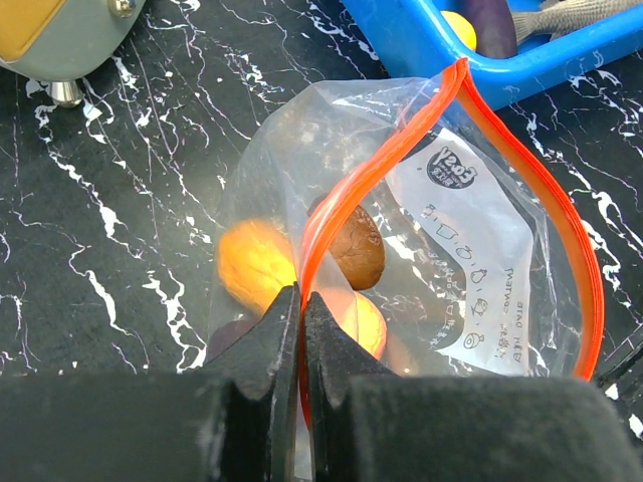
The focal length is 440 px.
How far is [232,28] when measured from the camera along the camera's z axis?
0.435 meters

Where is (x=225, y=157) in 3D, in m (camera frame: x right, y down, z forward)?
(-0.086, -0.075, 0.389)

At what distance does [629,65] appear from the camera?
47.5 centimetres

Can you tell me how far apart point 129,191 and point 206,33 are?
18.3 cm

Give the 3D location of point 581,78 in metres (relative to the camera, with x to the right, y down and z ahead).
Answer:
(0.272, -0.170, 0.462)

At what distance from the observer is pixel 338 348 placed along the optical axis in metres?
0.092

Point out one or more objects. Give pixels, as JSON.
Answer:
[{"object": "red-orange zipper", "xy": [532, 171]}]

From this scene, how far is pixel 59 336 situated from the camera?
325 millimetres

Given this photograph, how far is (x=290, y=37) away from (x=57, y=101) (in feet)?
0.746

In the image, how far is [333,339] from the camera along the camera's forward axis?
3.88 inches

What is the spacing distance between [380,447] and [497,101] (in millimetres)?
397

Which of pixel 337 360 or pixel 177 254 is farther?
pixel 177 254

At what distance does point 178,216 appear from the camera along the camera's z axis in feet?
1.202

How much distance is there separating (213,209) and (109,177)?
0.096 meters

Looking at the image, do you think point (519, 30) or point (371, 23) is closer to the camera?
point (371, 23)

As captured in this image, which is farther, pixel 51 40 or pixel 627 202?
pixel 627 202

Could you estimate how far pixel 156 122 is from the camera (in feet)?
1.287

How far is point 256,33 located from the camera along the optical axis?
43.6 centimetres
